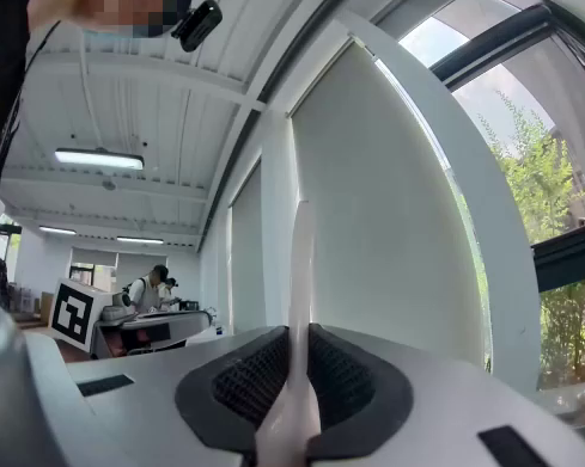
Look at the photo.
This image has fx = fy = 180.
Query: Depth estimate for the point at column 166, row 198, please. Report lengths in metres. Format: JSON
Result: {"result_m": 3.02}
Query: Give me the range from the camera to the point at column 183, row 282. Report lengths in metres. Format: JSON
Result: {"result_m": 4.20}
Query: Which is the more distant of the point at column 152, row 98 and the point at column 208, row 148? Format: JSON
Result: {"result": "point at column 208, row 148"}
Query: Am I right that the point at column 266, row 77 is closer to the camera than the point at column 171, row 227, or not? Format: JSON
Result: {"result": true}
